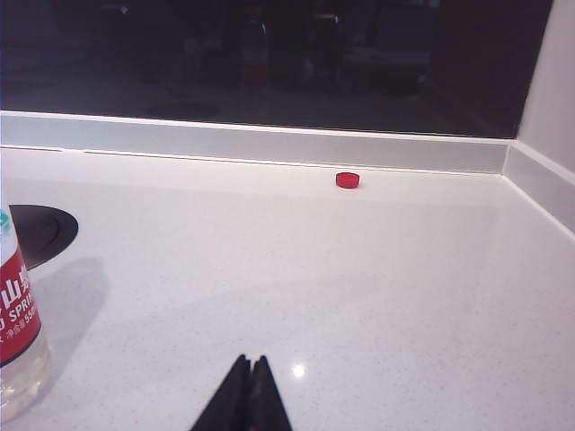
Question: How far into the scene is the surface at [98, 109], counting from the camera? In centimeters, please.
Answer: 63.7 cm.

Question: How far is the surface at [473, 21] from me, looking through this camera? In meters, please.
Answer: 0.594 m.

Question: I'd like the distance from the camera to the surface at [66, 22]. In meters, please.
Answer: 0.584 m.

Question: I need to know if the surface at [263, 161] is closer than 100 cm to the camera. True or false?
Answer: True.

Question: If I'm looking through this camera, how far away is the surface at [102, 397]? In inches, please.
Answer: 9.1 in.

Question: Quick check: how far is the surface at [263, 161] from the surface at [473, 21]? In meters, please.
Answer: 0.369 m.

